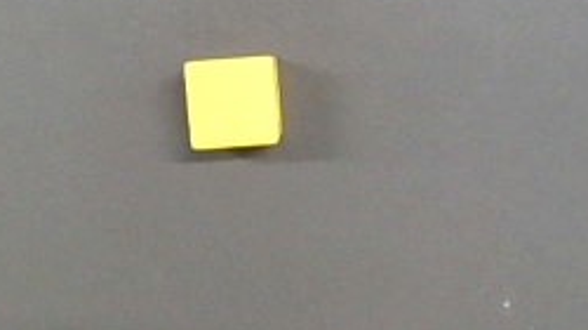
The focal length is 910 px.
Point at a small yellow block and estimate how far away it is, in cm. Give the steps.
Pixel: (231, 90)
Edge pixels: (186, 106), (277, 100)
Size in the image = sqrt((277 - 186)^2 + (106 - 100)^2) = 91 px
Real size: about 5.2 cm
Distance = focal length * real size / size in the image = 910 * 5.2 / 91 = 52.0 cm
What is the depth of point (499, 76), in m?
0.554
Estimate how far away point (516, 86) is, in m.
0.555
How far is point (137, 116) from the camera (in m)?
0.566
